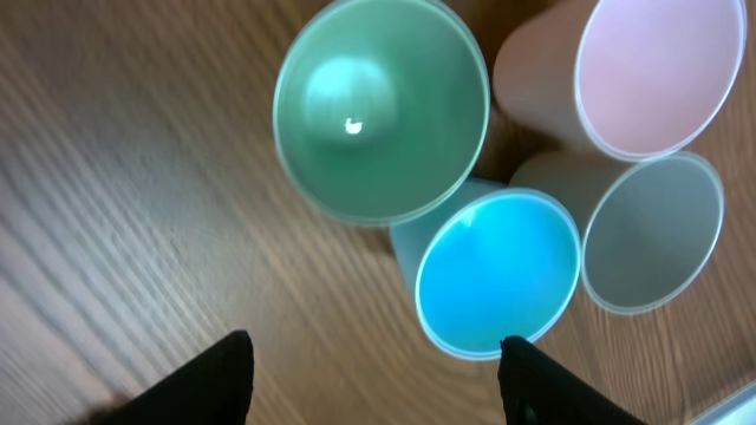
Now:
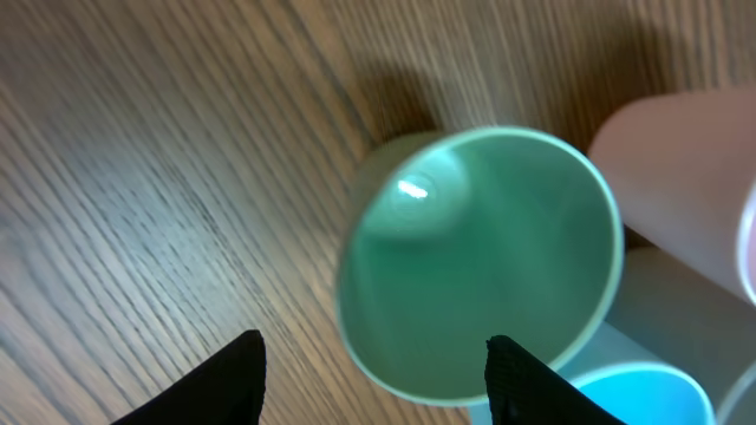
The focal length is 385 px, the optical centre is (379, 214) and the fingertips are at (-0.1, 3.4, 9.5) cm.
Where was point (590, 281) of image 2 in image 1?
[469, 137]
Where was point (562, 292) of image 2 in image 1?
[448, 146]
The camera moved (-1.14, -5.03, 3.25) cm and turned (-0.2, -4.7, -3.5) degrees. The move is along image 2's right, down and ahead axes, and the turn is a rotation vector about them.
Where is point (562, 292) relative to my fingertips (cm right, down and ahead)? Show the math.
Match in image 1: (448, 146)
Lens distortion: small
With the camera's turn undone = (448, 146) rotated by (0.2, 4.7, 3.5) degrees = (485, 149)
Disparity in y = 149 - 292 = -143 px
Pixels from centre = 149 - 214 = -65 px
Depth = (focal length * move down - pixels from centre * move ahead) / disparity = (385 * (-5.03) - (-65) * 3.25) / (-143) = (-1936.55 - (-211.25)) / (-143) = -1725.3 / (-143) = 12.1 cm
Right of the camera = (x - centre x) * depth / focal length = (562 - 379) * 12.1 / 385 = 5.8 cm
Down from the camera = (y - centre y) * depth / focal length = (292 - 214) * 12.1 / 385 = 2.5 cm
Offset = (right, down, depth) - fingertips = (5.8, 2.5, 12.1) - (-0.1, 3.4, 9.5) = (5.9, -0.9, 2.6) cm
If I closed now, would that point be between the fingertips? no
